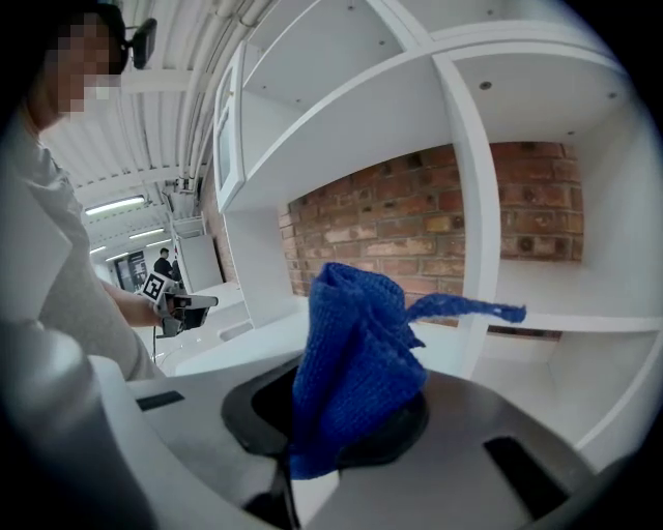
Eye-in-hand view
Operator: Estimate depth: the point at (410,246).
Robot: 41.5 cm.
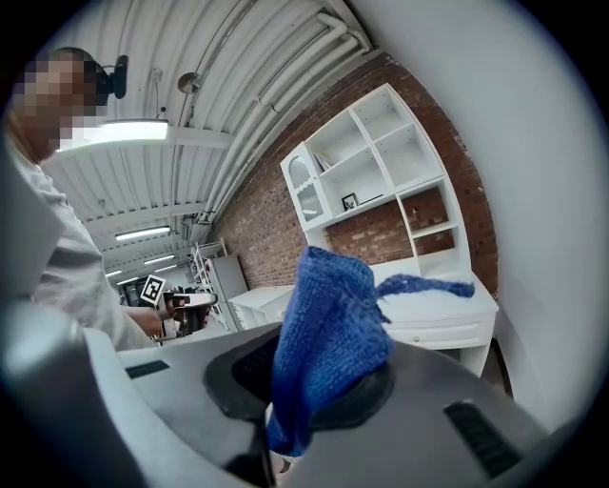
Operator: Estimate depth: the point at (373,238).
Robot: 110.0 cm.
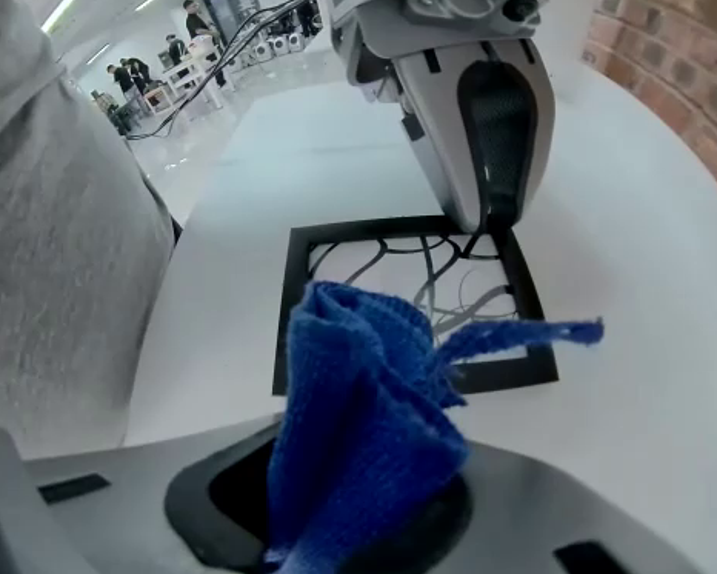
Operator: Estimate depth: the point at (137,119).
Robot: 224.7 cm.
